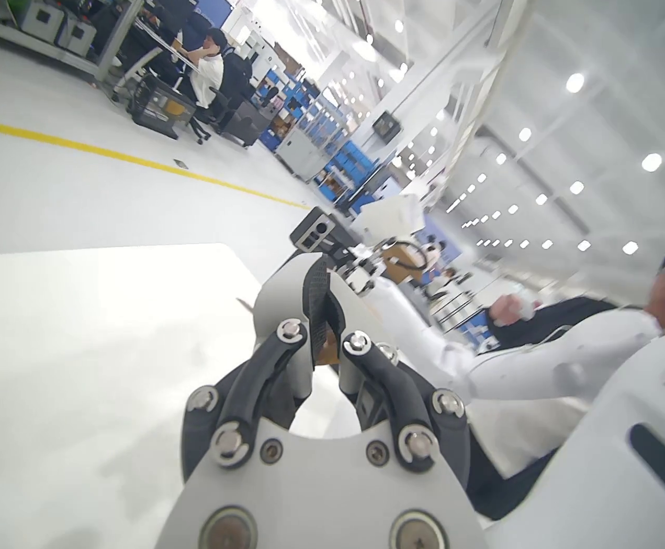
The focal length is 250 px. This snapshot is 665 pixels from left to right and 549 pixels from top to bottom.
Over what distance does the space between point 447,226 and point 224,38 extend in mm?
7781

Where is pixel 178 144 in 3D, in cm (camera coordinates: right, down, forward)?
(-165.8, -139.9, 258.1)

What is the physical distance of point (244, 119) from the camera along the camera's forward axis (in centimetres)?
391.4

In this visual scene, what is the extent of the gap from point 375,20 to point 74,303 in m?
9.746

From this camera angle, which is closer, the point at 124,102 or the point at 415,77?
the point at 124,102

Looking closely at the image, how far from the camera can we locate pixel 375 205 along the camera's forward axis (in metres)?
1.286

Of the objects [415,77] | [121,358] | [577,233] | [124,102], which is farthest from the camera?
[577,233]

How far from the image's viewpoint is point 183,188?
210.5 cm

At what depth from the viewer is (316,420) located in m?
0.577

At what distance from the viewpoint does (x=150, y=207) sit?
1641 mm

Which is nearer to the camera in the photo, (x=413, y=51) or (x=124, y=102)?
(x=124, y=102)

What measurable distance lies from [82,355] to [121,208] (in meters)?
1.532

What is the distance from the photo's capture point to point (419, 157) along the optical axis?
27.558 feet

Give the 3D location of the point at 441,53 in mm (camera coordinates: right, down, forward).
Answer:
(2797, -5659, 6180)

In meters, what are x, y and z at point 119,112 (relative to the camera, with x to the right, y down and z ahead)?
(-1.973, -1.500, 2.121)

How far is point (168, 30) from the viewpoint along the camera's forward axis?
2091mm

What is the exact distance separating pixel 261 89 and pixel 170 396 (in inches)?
218.56

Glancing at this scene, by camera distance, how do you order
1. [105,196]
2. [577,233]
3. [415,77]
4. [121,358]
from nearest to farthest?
[121,358]
[105,196]
[415,77]
[577,233]

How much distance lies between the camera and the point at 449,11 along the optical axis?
18.541 feet

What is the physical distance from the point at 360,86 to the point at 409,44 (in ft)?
5.615

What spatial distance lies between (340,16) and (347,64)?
1.305m

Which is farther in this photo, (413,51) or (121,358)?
(413,51)

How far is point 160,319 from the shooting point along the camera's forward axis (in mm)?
469
